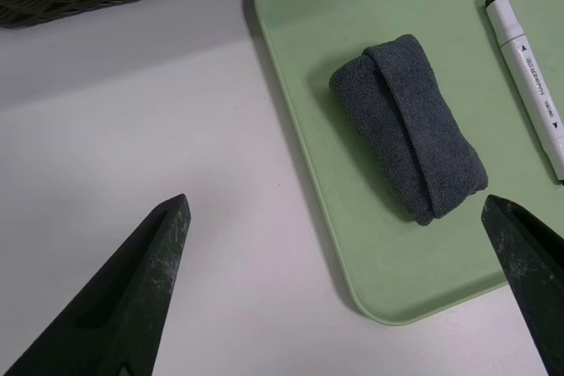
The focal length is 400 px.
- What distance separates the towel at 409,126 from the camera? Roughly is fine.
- 24 centimeters
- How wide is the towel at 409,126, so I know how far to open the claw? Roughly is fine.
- 6 centimeters
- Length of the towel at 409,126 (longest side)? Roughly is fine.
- 11 centimeters
